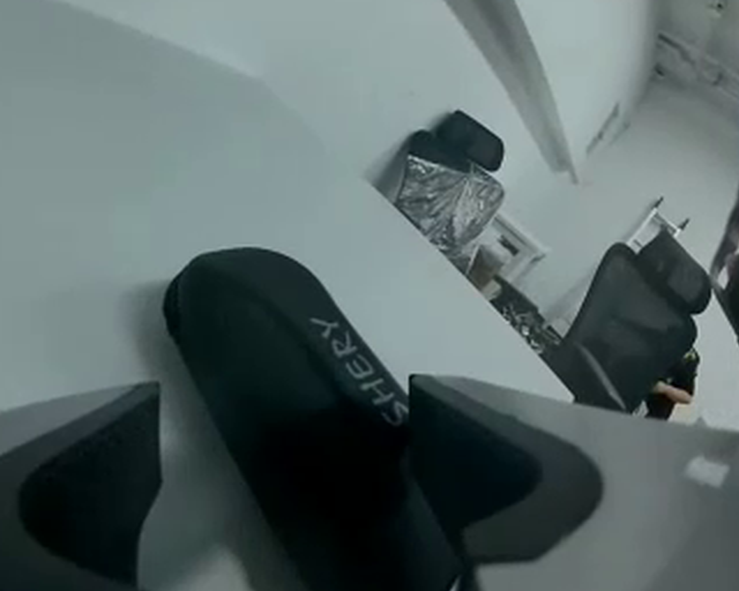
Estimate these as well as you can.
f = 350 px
the spot at (405, 234) camera depth - 50.1 centimeters.
shallower of the spot at (476, 102) and the spot at (377, 238) - The spot at (377, 238).
the spot at (185, 28) depth from viewpoint - 58.1 centimeters.
the spot at (414, 144) depth - 133.8 centimeters.
3D distance between the spot at (476, 102) and the spot at (379, 86) - 62.6 centimeters.
the spot at (379, 86) distance from viewpoint - 106.4 centimeters.
the spot at (405, 234) to the spot at (185, 28) straight line - 70.6 centimeters.
